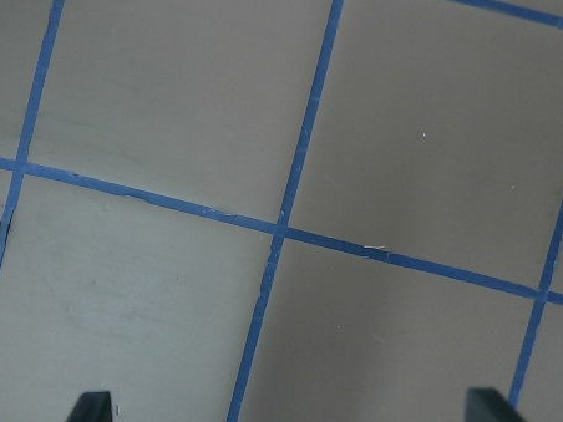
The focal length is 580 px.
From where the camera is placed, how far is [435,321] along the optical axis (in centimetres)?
53.0

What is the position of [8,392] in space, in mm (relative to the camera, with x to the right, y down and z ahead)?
(-248, 165, 512)

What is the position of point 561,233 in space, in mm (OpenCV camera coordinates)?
(249, 20, 532)

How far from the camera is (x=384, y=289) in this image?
0.526 m

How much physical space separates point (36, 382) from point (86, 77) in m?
0.279

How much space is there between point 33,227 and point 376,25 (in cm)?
35.5

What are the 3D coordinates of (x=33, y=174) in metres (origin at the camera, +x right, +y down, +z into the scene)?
(-0.222, -0.032, 0.502)

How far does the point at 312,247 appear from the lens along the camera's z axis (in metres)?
0.520

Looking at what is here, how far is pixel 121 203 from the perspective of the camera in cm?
50.8

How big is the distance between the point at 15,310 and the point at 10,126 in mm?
166

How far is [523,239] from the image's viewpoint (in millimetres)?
531

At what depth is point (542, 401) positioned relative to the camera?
0.541 m

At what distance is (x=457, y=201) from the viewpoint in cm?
52.5

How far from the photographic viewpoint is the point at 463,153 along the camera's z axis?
52.3 cm

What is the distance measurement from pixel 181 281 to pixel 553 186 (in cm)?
34.3

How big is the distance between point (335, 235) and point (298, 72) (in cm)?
14.9

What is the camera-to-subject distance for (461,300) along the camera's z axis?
1.741 ft

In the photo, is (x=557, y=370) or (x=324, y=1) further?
(x=557, y=370)

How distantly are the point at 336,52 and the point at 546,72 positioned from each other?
0.186 meters
